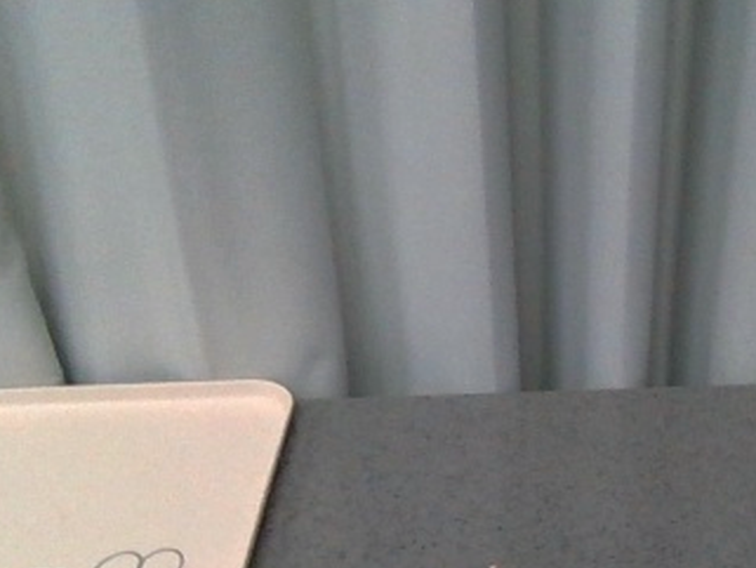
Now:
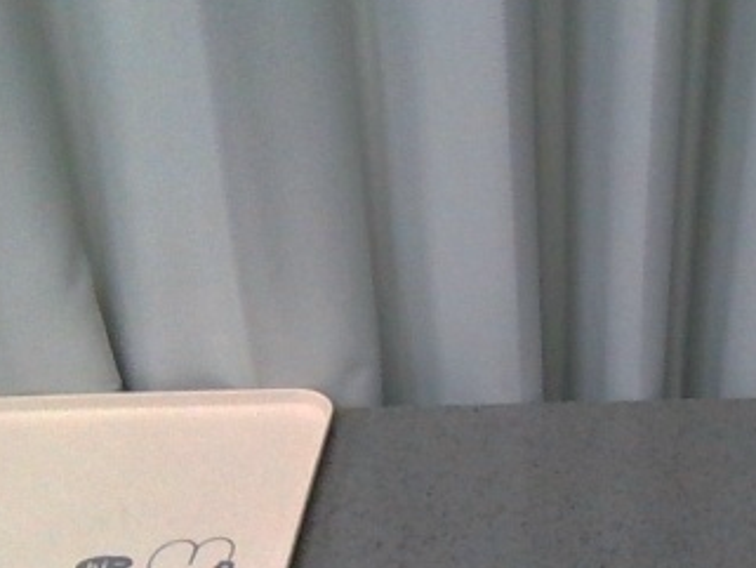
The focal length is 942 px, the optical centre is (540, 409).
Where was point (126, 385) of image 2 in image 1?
[67, 377]
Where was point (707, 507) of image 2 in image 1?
[697, 509]
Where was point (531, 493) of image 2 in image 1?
[506, 494]
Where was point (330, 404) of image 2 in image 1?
[290, 396]
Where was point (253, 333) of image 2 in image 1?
[204, 322]
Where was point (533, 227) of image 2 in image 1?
[507, 205]
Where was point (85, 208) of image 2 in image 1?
[16, 187]
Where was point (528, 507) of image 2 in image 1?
[504, 511]
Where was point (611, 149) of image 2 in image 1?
[590, 120]
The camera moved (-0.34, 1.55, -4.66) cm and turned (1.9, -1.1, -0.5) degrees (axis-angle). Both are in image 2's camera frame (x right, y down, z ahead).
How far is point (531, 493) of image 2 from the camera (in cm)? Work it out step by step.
Same point in image 1: (506, 494)
Lens distortion: small
Without the rotation = (506, 494) rotated by (-1.9, 1.1, 0.5) degrees = (523, 525)
Disparity in y = 525 - 493 = 32 px
Pixels from centre = 525 - 409 = 116 px
Depth = (focal length · move down - pixels from centre · move ahead) / disparity = (942 · 1.55 - 116 · (-4.66)) / 32 = (1460.1 - (-540.56)) / 32 = 2000.66 / 32 = 62.5 cm
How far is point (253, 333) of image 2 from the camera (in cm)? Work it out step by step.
Same point in image 1: (204, 322)
Lens distortion: small
Without the rotation = (204, 322) rotated by (-1.9, 1.1, 0.5) degrees = (226, 351)
Disparity in x = 226 - 253 = -27 px
Pixels from centre = 226 - 540 = -314 px
Depth = (focal length · move right - pixels from centre · move ahead) / disparity = (942 · (-0.34) - (-314) · (-4.66)) / (-27) = (-320.28 - 1463.24) / (-27) = -1783.52 / (-27) = 66.1 cm
